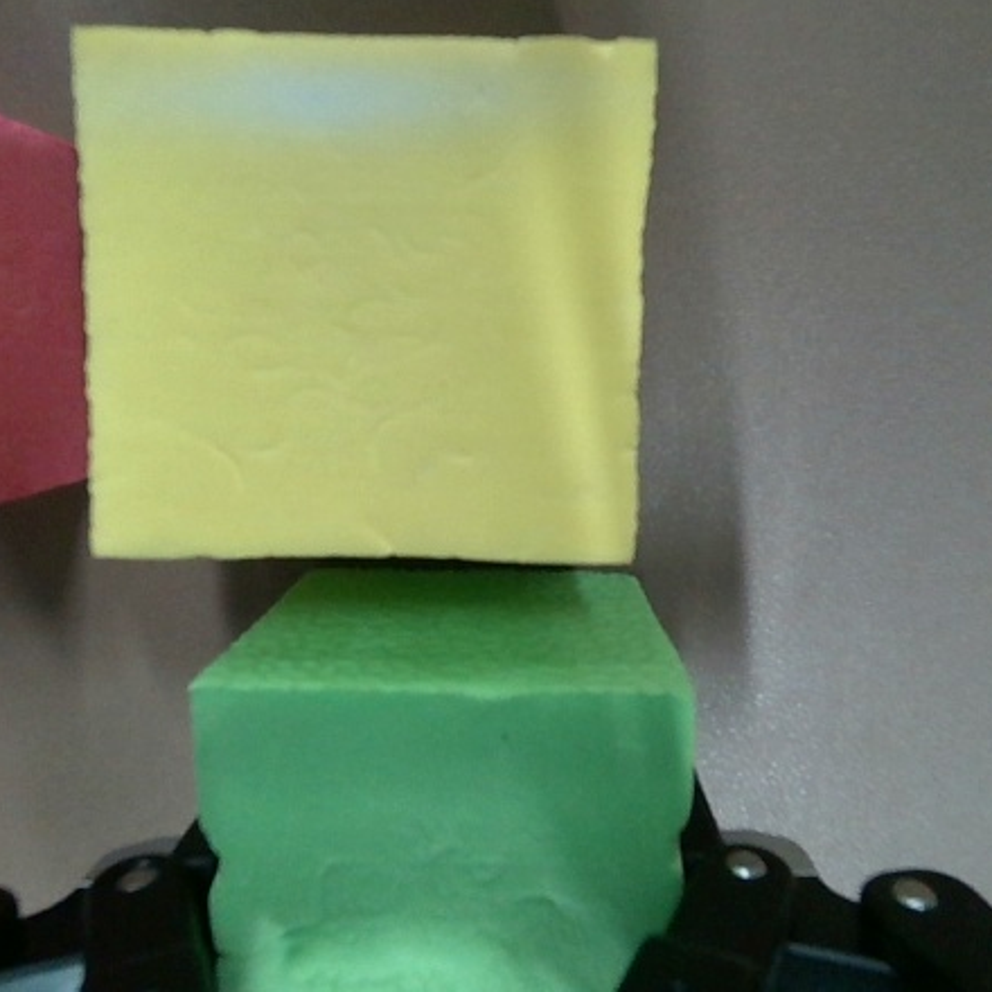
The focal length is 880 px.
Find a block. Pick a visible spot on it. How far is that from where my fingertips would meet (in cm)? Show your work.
Where the fingertips would meet: pixel (466, 772), depth ~ 16.4 cm
Block: pixel (361, 276), depth ~ 9.5 cm
Ahead = object depth - fingertip depth = 9.5 - 16.4 = -6.9 cm
Right of the fingertips ~ -0.7 cm
Down from the fingertips ~ -7.9 cm
Distance = sqrt(ahead**2 + right**2 + down**2) = sqrt((-6.9)**2 + (-0.7)**2 + (-7.9)**2) = 10.5 cm
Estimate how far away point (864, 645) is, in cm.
16.2
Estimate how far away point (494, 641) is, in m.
0.118
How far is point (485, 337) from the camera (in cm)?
9.6
